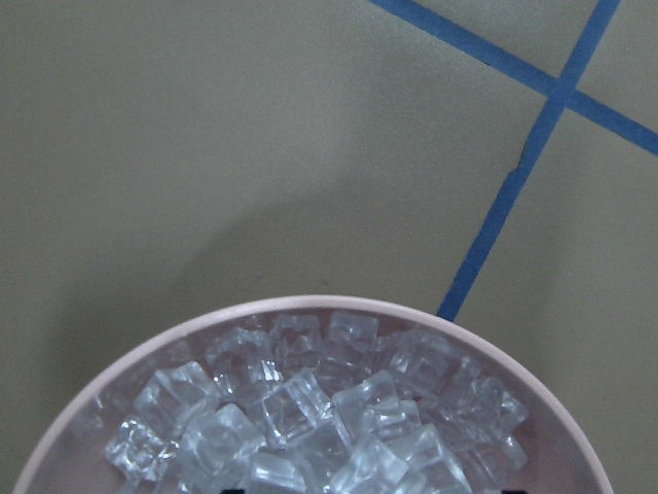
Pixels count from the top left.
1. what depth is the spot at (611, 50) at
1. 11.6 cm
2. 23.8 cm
2.
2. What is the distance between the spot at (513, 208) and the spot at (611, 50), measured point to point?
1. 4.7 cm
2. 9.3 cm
2.
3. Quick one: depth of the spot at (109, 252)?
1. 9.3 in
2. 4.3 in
1.
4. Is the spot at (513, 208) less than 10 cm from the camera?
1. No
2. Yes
1.
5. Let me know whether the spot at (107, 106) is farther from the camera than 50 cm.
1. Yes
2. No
2.
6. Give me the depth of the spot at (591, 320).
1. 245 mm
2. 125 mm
1.
